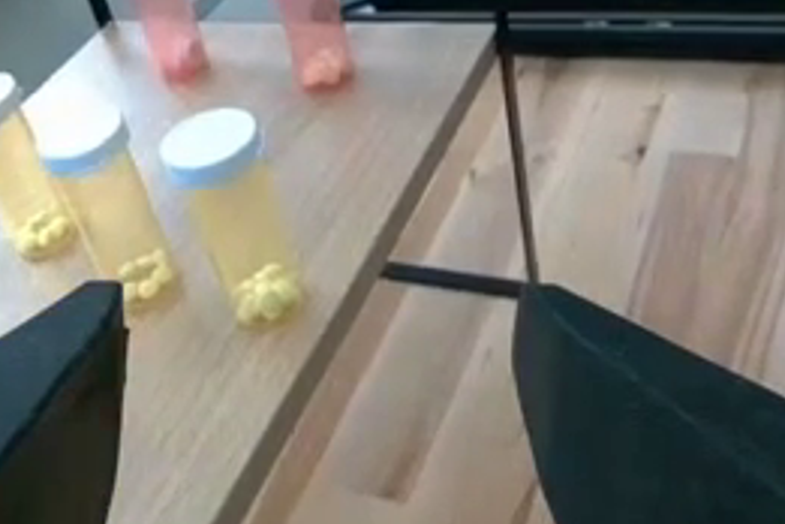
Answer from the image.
> Does a 0.4 inches opening suffice to grasp the white-capped amber-yellow plastic medicine bottle at x=215, y=143 across its width?
No.
> How far off is the white-capped amber-yellow plastic medicine bottle at x=215, y=143 from whoever took this picture? Use inches. Leave out the unit.
10.0
